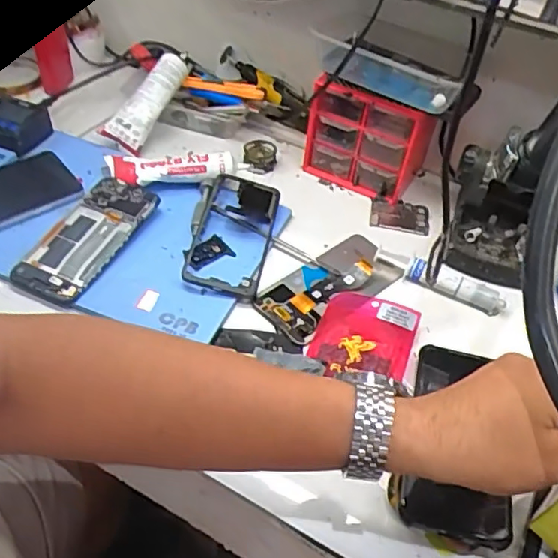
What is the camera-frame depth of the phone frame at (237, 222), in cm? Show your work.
Opposite edges: (249, 180), (214, 291)
Actual size parallel to the image plane ~ 12.0 cm
Size in the image = sqrt((249 - 214)**2 + (291 - 180)**2) = 116 px
Focal length ~ 580 px
Depth = focal length * actual size / size in the image = 580 * 12.0 / 116 = 60.0 cm
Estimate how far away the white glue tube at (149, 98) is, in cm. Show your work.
Opposite edges: (175, 54), (118, 143)
Actual size parallel to the image plane ~ 13.1 cm
Size in the image = sqrt((175 - 118)**2 + (143 - 54)**2) = 106 px
Depth = focal length * actual size / size in the image = 580 * 13.1 / 106 = 71.7 cm
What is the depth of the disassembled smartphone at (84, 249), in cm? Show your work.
Opposite edges: (139, 186), (33, 295)
Actual size parallel to the image plane ~ 15.3 cm
Size in the image = sqrt((139 - 33)**2 + (295 - 186)**2) = 152 px
Depth = focal length * actual size / size in the image = 580 * 15.3 / 152 = 58.4 cm
